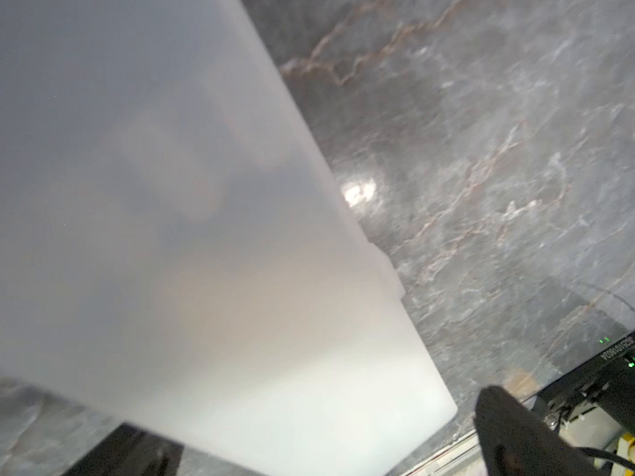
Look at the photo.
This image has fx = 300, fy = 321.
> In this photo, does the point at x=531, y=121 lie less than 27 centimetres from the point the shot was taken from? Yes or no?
Yes
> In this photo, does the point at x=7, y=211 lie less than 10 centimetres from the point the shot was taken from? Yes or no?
Yes
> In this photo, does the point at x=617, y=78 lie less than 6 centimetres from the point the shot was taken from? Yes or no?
No
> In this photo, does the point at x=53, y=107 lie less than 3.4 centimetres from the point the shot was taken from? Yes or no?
No
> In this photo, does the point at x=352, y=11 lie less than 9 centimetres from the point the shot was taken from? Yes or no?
Yes
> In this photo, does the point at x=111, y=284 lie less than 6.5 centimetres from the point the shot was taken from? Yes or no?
No
